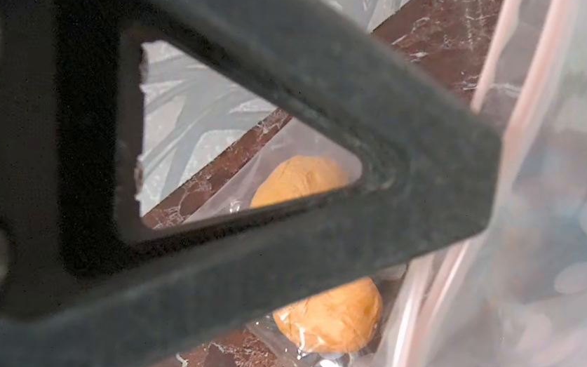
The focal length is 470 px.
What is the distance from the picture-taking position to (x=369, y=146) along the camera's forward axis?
68 millimetres

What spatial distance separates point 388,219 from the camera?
0.065 metres

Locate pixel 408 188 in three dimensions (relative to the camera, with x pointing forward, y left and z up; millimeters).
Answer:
(65, -16, -1)

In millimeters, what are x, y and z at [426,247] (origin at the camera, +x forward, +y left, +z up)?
(67, -20, -9)

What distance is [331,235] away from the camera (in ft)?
0.205

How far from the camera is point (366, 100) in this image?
62 mm

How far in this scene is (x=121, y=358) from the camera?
0.055 m

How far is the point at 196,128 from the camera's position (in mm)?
625

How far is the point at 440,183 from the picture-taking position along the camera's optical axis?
0.066 metres

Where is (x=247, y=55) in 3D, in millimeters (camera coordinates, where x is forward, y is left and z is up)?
(58, 5, 13)

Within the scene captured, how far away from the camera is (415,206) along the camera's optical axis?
6.5cm

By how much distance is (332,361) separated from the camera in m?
0.343

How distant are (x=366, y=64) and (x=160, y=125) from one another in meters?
0.563

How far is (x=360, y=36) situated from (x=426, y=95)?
1.1 centimetres
